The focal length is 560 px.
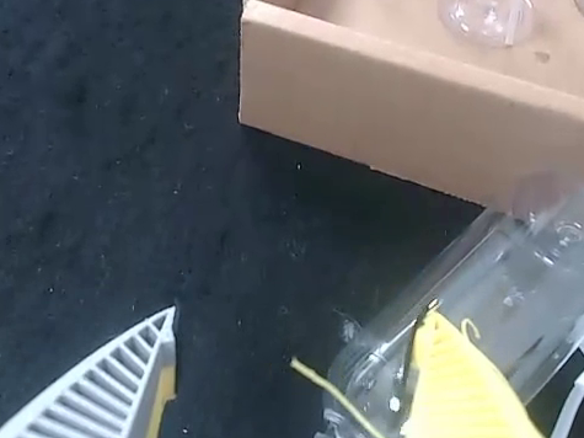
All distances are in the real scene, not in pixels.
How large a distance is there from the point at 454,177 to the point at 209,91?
101mm

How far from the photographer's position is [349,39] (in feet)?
0.573

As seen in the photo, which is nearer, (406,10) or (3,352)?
(3,352)

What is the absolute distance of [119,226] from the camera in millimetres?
199

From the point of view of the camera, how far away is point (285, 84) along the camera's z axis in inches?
7.80

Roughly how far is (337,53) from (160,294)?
10.0cm

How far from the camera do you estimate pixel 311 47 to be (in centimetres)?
17.9

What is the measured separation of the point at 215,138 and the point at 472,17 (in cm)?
13.2

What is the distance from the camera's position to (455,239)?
20.9 cm

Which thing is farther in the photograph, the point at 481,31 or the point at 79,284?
the point at 481,31

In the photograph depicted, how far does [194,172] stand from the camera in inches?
8.33

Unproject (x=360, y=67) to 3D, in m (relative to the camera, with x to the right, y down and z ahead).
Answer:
(0.022, -0.048, 0.180)

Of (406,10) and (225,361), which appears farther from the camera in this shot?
(406,10)

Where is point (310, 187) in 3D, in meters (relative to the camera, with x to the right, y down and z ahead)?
(0.007, -0.012, 0.215)

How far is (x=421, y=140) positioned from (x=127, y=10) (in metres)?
0.136

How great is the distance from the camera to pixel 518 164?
7.74 inches

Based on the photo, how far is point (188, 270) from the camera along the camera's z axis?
0.644 ft

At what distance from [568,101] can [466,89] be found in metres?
0.028

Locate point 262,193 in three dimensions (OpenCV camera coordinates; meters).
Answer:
(-0.011, -0.010, 0.211)

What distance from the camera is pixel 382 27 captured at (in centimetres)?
25.5

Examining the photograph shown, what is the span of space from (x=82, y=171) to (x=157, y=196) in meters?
0.030
